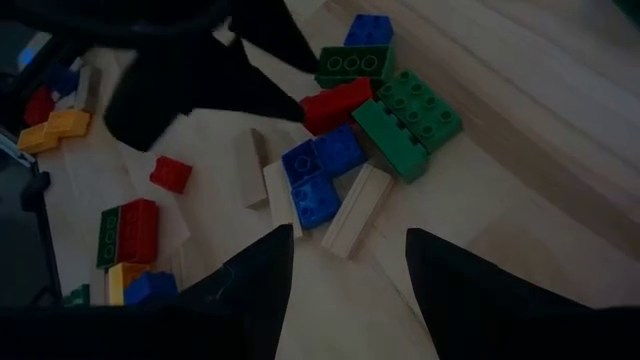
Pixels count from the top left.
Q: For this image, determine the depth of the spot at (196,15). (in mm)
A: 173 mm
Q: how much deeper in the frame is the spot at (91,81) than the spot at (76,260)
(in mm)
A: 79 mm
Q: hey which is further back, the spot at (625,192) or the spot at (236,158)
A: the spot at (236,158)
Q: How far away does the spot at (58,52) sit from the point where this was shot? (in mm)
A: 523 mm
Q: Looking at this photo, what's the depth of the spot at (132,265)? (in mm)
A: 319 mm
